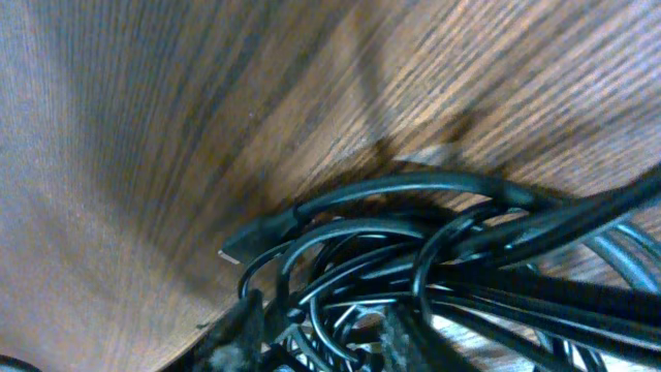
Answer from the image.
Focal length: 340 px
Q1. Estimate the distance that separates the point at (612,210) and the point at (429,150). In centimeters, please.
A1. Approximately 3.5 cm.

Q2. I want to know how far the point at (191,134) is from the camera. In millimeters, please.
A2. It's roughly 97 mm from the lens.

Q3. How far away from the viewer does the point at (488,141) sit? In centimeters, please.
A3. It's about 6.7 cm away.

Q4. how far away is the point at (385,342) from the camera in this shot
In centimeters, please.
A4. Somewhere near 9.2 cm.

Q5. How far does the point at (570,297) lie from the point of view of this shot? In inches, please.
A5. Roughly 2.6 in.

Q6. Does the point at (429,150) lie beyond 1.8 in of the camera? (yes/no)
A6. Yes

